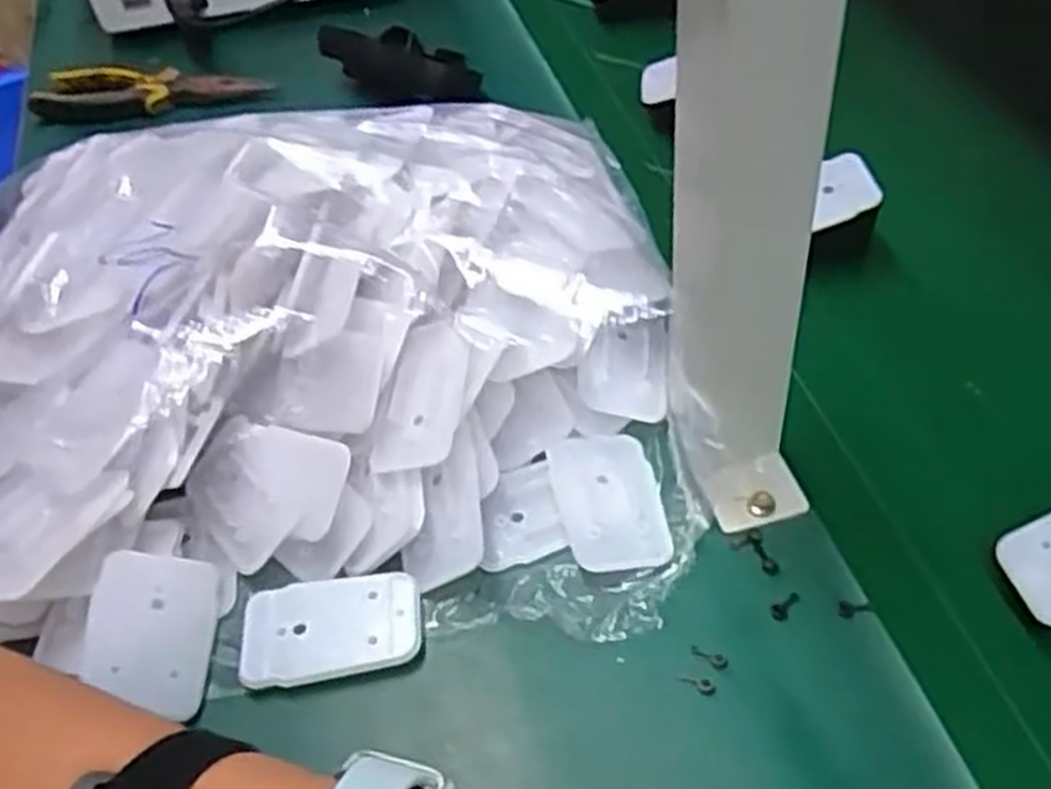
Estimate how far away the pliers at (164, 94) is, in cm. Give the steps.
Opposite edges: (28, 97), (273, 86)
Physical size parallel to the image plane ≈ 16.5 cm
Size in pixels = √((273 - 28)² + (97 - 86)²) = 245 px
Focal length ≈ 970 px
Distance = focal length × physical size / size in pixels = 970 × 16.5 / 245 = 65.3 cm
